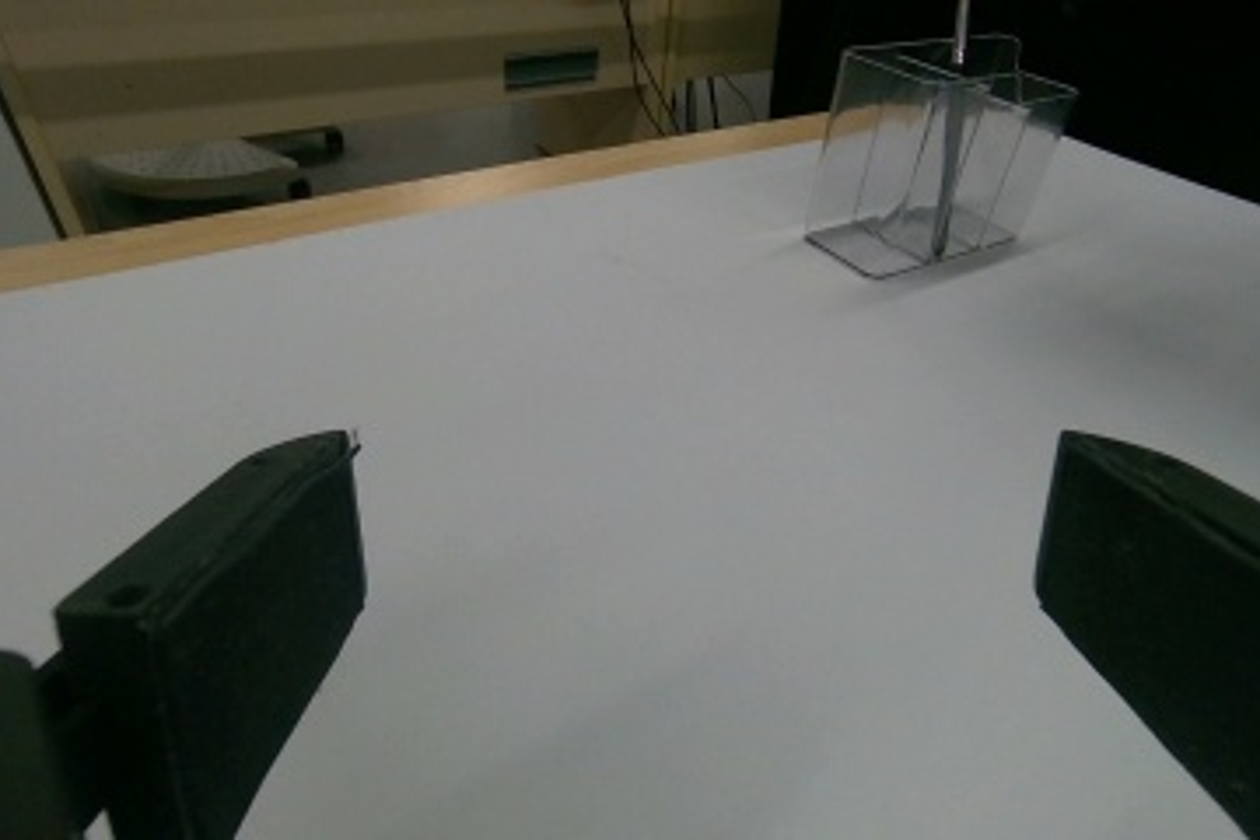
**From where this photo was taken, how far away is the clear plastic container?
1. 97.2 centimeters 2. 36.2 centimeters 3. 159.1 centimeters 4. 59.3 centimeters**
2. 36.2 centimeters

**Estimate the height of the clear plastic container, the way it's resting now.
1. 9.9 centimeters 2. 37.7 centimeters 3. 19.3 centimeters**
1. 9.9 centimeters

